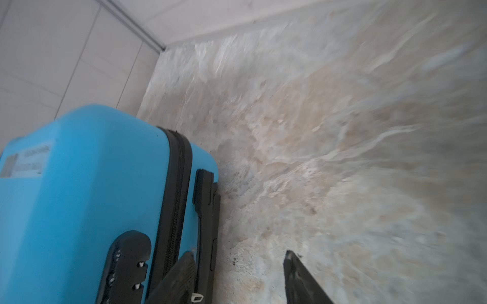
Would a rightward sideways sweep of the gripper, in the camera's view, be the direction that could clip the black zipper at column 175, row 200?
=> no
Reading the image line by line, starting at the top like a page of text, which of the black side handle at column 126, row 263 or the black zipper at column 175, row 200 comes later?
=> the black side handle
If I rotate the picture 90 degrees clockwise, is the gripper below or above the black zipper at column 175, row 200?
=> below
